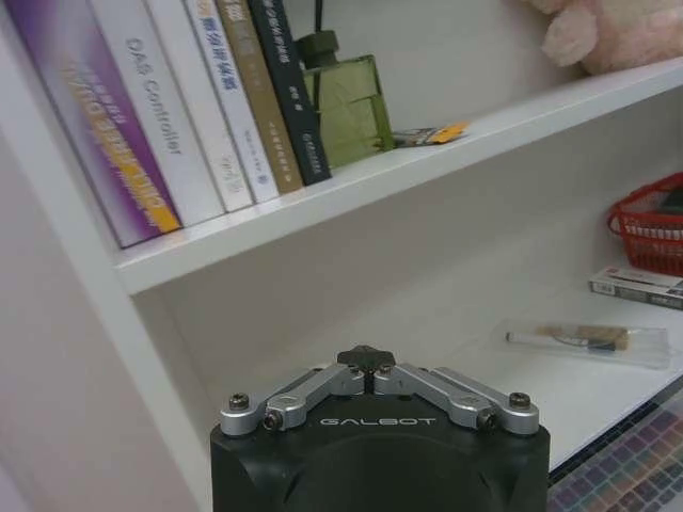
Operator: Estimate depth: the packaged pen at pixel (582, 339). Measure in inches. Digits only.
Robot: 22.9
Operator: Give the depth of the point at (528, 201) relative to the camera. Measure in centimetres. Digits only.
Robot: 67.4
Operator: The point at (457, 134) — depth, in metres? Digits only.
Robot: 0.342
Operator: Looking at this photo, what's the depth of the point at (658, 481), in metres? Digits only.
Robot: 0.389
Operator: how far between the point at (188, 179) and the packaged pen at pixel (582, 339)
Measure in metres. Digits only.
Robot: 0.555
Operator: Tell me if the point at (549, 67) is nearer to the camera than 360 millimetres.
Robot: No
